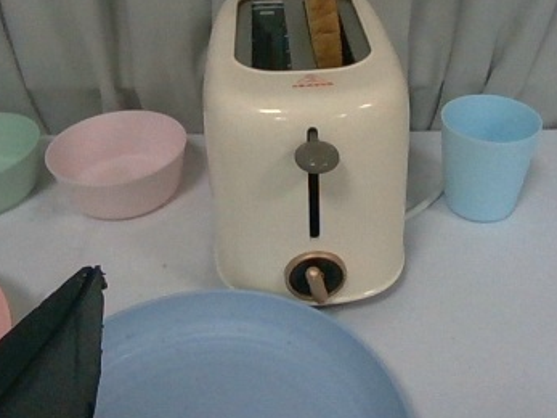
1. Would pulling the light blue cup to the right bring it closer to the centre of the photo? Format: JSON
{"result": "no"}
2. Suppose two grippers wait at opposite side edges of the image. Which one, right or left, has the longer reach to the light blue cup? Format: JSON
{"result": "left"}
